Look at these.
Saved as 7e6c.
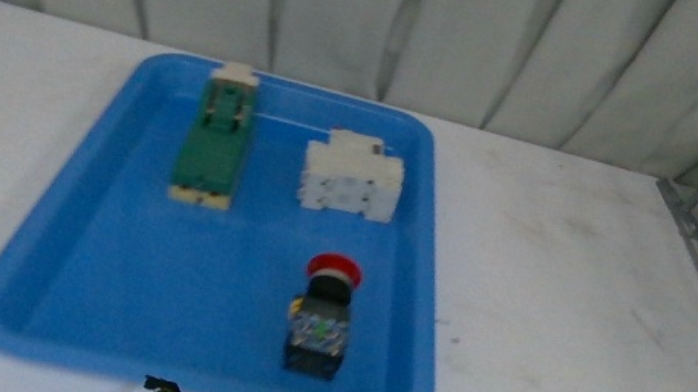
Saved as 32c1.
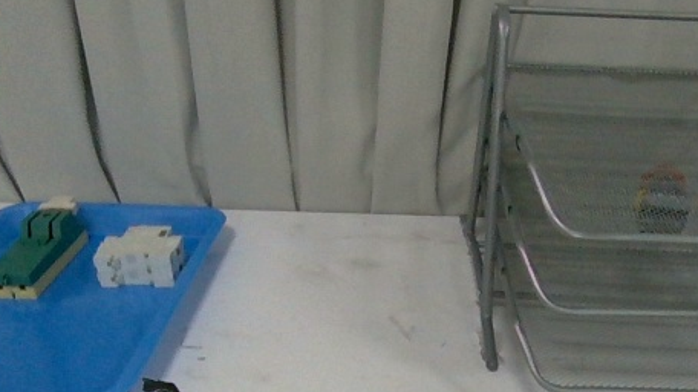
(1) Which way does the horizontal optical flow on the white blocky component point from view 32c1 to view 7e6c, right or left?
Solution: Right
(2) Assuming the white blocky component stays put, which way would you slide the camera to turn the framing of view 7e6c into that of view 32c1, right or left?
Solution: Right
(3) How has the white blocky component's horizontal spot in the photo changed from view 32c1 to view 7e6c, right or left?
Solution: Right
